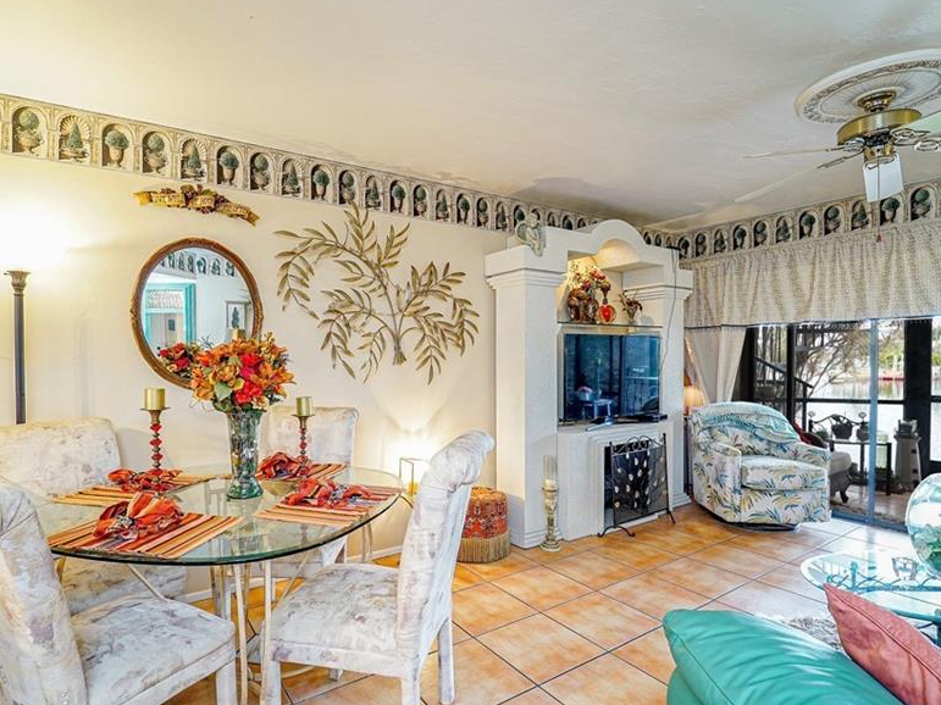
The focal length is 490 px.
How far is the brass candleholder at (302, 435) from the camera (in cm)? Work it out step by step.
Edge pixels: (305, 411), (300, 460)
Physical size ~ 20.6 cm
Size in the image = sqrt((305 - 300)**2 + (460 - 411)**2) = 49 px
Depth = focal length * physical size / size in the image = 490 * 20.6 / 49 = 206.0 cm
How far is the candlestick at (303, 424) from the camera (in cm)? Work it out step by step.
Edge pixels: (303, 396), (303, 461)
Physical size ~ 26.7 cm
Size in the image = 461 - 396 = 65 px
Depth = focal length * physical size / size in the image = 490 * 26.7 / 65 = 201.3 cm
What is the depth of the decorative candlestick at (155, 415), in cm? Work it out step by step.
Edge pixels: (154, 386), (154, 470)
Physical size ~ 30.5 cm
Size in the image = 470 - 386 = 84 px
Depth = focal length * physical size / size in the image = 490 * 30.5 / 84 = 177.9 cm
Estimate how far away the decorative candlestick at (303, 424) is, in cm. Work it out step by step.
Edge pixels: (303, 396), (303, 461)
Physical size ~ 26.7 cm
Size in the image = 461 - 396 = 65 px
Depth = focal length * physical size / size in the image = 490 * 26.7 / 65 = 201.3 cm
